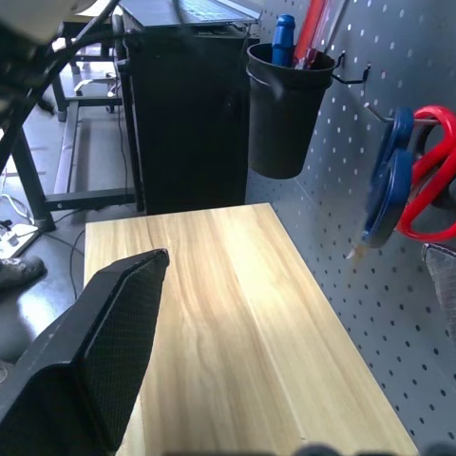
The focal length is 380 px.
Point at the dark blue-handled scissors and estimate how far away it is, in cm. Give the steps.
Location: (392, 173)
Edges: (380, 245), (402, 107)
Apparent size = sqrt((402 - 380)**2 + (245 - 107)**2) = 140 px
Real size ~ 8.2 cm
Distance from the camera = focal length * real size / apparent size = 380 * 8.2 / 140 = 22.3 cm
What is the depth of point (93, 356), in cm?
6.4
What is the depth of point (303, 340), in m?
0.427
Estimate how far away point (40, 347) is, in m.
0.062
